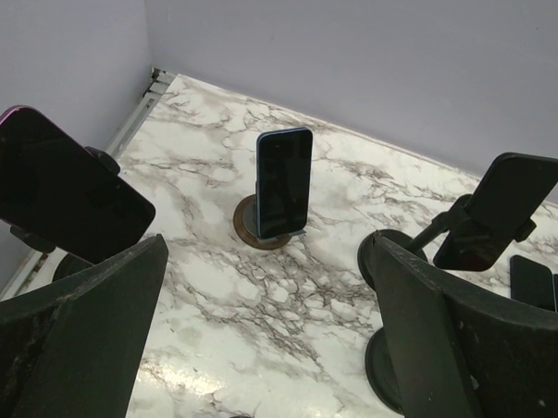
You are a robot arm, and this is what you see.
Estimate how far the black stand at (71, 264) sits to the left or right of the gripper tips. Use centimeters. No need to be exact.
Left by 25 cm
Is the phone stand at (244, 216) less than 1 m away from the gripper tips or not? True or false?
True
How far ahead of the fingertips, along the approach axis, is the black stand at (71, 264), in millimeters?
135 mm
